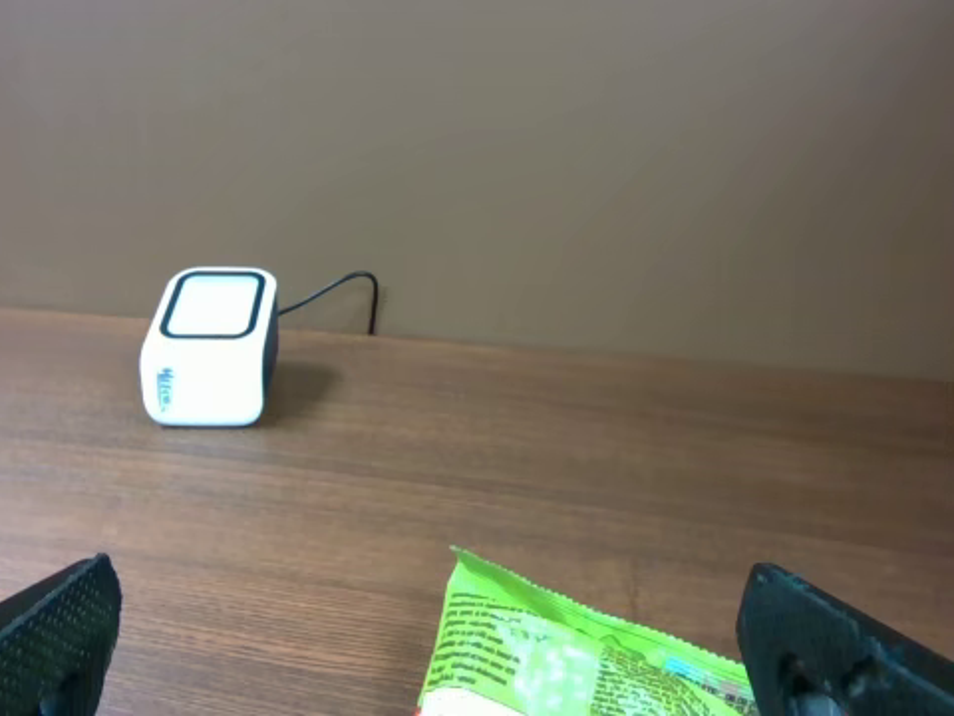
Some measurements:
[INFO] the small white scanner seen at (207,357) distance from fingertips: 15.9 inches.
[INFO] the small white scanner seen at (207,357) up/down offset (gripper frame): 4.8 inches down.
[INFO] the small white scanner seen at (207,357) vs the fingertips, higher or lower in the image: Higher.
